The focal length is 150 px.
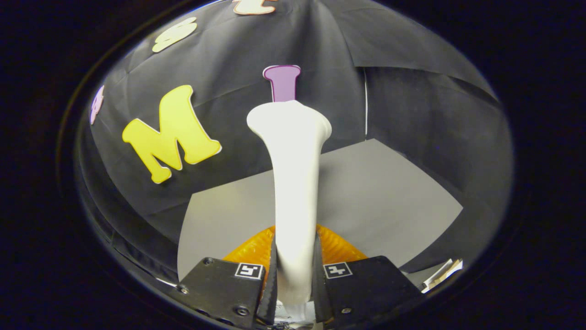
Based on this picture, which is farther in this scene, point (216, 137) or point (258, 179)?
point (216, 137)

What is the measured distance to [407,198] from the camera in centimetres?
19.8

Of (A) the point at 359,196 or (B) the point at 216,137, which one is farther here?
(B) the point at 216,137

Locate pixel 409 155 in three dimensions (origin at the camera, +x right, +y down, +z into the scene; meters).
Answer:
(0.434, -0.053, 0.448)

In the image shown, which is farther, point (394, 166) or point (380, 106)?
point (380, 106)

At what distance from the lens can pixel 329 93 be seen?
477 mm

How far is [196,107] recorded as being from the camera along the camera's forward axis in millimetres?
361

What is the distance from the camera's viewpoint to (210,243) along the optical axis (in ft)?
0.622

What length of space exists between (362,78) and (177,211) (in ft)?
3.322

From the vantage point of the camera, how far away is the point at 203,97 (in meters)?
0.354

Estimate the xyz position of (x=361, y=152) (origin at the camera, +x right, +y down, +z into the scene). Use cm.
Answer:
(16.1, -4.3, 34.3)

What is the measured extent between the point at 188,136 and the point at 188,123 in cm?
5.3

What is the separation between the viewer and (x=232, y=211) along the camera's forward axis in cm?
25.4

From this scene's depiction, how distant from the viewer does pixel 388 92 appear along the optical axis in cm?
37.8

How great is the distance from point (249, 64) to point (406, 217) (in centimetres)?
60.5

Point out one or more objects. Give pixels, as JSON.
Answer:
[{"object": "white garment steamer", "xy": [293, 183]}]

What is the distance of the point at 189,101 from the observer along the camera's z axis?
334 mm

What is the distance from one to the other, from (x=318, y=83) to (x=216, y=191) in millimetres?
519
